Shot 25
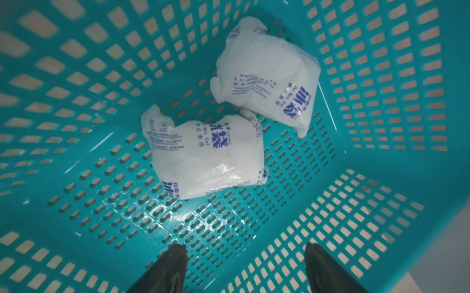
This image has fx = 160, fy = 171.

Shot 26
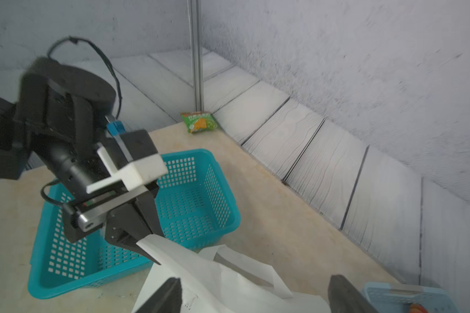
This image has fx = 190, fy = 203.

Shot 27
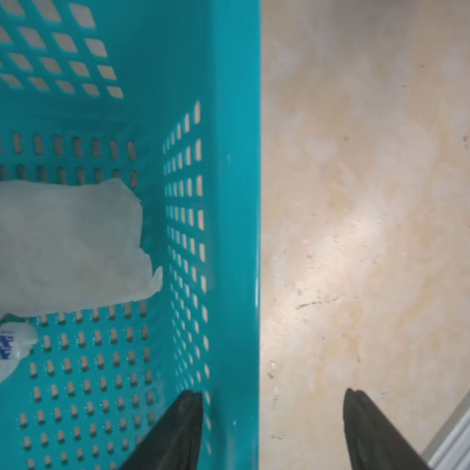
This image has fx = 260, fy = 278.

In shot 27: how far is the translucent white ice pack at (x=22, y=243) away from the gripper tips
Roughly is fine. 0.12 m.
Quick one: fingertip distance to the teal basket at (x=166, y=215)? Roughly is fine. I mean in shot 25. 0.11 m.
